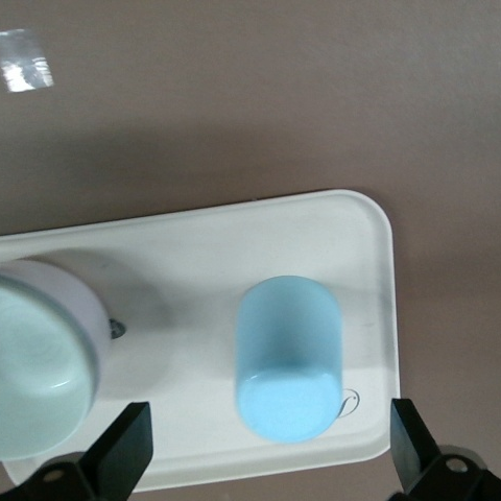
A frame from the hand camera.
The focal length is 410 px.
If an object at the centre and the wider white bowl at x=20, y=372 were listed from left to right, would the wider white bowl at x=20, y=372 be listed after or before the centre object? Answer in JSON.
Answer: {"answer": "before"}
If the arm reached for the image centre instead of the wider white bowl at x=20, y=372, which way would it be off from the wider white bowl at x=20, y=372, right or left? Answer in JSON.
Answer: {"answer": "right"}
